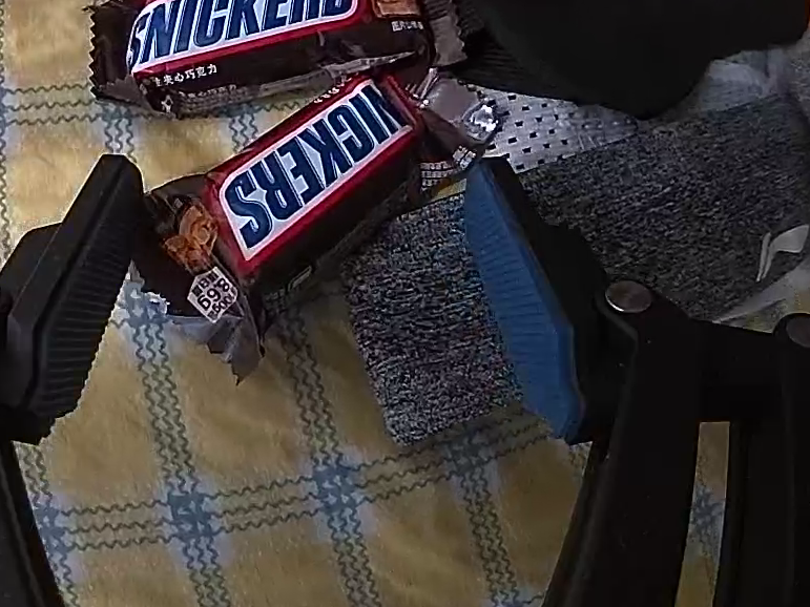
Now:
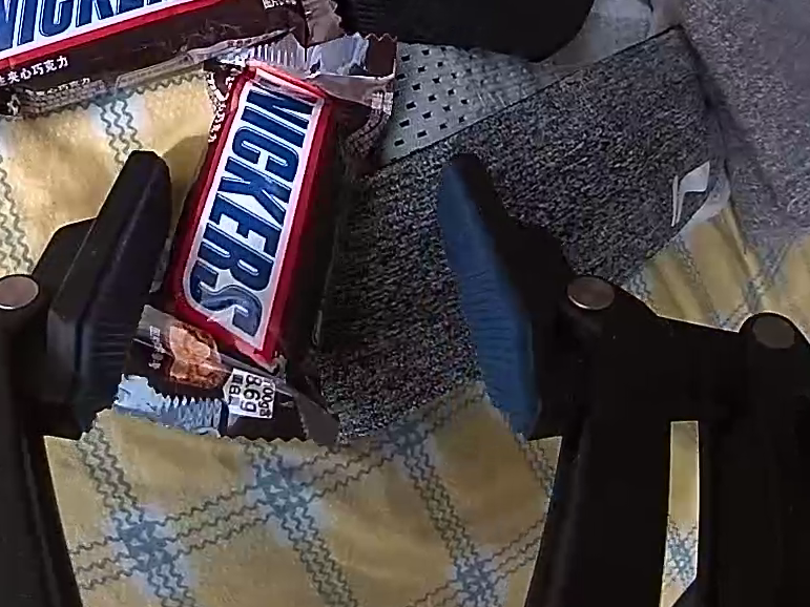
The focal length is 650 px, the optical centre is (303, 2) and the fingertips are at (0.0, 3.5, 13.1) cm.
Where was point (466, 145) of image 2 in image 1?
[557, 174]
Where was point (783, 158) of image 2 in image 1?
out of view
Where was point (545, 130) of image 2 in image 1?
[634, 172]
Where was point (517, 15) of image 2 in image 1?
[628, 73]
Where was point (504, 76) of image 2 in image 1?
[607, 124]
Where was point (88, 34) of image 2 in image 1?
[236, 46]
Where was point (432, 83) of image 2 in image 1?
[534, 122]
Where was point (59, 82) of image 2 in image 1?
[207, 87]
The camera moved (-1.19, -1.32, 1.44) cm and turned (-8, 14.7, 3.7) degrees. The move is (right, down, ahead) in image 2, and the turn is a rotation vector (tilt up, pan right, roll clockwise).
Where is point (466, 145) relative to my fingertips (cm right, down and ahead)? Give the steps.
Match in image 1: (557, 174)
Lens distortion: too large to triangulate
Depth ≈ 13.1 cm
Right of the camera ≈ 3.4 cm
Down from the camera ≈ 3.0 cm
From the fingertips = (right, down, depth) - fingertips = (3.4, 3.0, 13.1) - (0.0, 3.5, 13.1) = (3.4, -0.5, 0.0) cm
Between the fingers? maybe
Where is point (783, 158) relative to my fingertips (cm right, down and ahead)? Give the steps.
Match in image 1: out of view, so can't triangulate
Depth ≈ 15.0 cm
Right of the camera ≈ 14.2 cm
Down from the camera ≈ 4.6 cm
From the fingertips = (right, down, depth) - fingertips = (14.2, 4.6, 15.0) - (0.0, 3.5, 13.1) = (14.2, 1.1, 1.9) cm
Between the fingers? no
